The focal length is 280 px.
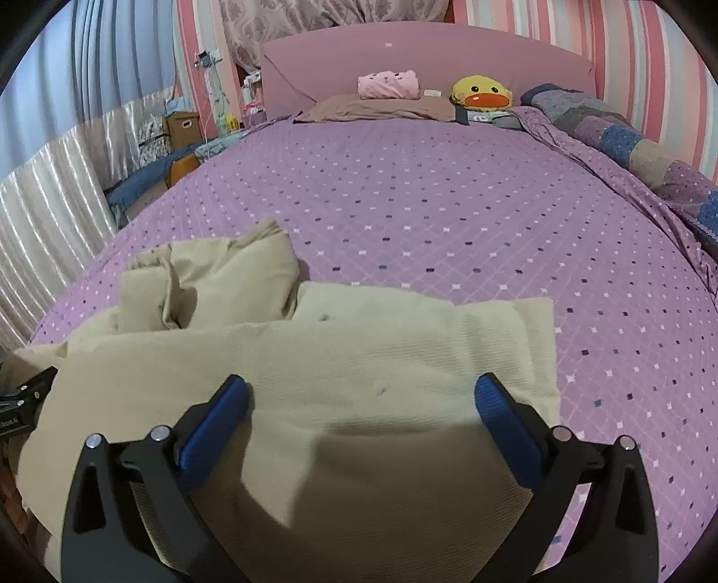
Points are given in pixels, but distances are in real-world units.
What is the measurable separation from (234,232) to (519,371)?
413mm

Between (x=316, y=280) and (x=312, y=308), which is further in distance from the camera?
(x=316, y=280)

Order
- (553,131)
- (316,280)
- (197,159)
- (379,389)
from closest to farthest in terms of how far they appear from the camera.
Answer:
(379,389) → (316,280) → (553,131) → (197,159)

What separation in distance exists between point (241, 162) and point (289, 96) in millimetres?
930

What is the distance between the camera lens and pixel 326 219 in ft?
1.27

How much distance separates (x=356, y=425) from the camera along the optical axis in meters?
0.11

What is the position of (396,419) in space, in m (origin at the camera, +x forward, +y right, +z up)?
(0.108, 0.015, -0.052)

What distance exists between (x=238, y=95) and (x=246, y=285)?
6.156 feet

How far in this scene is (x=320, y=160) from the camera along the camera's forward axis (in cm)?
59.2

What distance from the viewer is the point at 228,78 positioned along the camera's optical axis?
1255 mm

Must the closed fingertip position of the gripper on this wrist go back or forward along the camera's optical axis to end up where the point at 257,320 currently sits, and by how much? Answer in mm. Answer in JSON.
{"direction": "forward", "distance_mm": 76}

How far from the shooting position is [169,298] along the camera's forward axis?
7.19 inches

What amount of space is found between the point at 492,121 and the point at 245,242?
120.0cm

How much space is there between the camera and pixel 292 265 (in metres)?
0.25

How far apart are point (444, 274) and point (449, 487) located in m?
0.23

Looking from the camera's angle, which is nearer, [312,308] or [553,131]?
[312,308]

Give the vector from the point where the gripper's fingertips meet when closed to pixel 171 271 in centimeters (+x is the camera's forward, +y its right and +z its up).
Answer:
(6.4, -15.9, 5.7)

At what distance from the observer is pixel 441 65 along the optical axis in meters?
1.00

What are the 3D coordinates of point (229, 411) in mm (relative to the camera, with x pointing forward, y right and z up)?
(93, -51, -45)

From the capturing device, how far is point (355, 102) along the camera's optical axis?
106.1 centimetres

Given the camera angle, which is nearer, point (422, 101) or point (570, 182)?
point (570, 182)

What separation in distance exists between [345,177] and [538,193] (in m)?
0.38

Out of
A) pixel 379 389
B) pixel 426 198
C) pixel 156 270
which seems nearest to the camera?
pixel 379 389

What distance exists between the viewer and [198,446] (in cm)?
6.6

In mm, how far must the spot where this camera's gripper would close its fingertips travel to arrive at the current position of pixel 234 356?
66

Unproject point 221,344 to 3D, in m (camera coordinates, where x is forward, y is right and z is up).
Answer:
(0.133, -0.073, -0.026)

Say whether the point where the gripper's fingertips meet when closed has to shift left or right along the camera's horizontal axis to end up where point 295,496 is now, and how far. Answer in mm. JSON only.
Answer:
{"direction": "left", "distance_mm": 27}
